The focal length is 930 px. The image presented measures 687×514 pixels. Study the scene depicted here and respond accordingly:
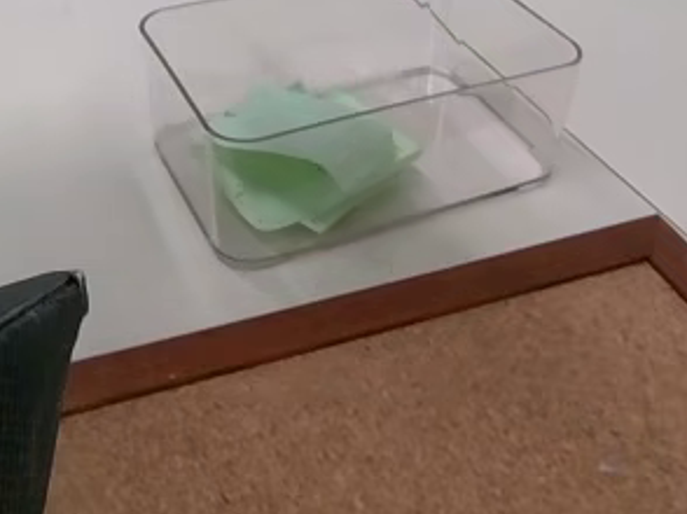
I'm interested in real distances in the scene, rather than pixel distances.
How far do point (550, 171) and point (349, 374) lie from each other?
14.7cm

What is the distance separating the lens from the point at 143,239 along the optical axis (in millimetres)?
341

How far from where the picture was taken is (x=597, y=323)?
11.78 inches

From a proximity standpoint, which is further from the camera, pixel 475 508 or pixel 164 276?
pixel 164 276

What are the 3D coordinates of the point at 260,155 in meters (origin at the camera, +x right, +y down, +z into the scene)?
(-0.029, -0.036, 0.318)

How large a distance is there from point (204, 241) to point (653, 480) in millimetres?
174

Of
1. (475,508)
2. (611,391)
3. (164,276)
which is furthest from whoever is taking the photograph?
(164,276)

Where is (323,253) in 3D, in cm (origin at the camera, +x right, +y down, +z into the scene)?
(-0.8, -0.2, 33.6)

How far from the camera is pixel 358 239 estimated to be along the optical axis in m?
0.34

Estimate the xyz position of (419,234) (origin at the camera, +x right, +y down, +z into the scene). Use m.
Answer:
(0.028, -0.009, 0.345)

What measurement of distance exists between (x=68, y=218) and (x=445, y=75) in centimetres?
18.5

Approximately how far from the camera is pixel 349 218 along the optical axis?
35.2 cm

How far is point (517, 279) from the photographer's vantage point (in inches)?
12.35

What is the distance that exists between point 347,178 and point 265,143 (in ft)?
0.14

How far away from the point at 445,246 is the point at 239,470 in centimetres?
12.7

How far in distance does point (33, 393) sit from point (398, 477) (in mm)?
179

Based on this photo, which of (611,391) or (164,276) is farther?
(164,276)

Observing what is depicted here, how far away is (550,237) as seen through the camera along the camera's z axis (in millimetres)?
346

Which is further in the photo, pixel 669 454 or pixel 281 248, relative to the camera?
pixel 281 248

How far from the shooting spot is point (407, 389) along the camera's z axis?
0.901 ft

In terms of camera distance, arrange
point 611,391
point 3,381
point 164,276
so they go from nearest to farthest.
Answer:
point 3,381 < point 611,391 < point 164,276

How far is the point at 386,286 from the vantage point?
1.013ft

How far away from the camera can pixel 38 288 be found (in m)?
0.09
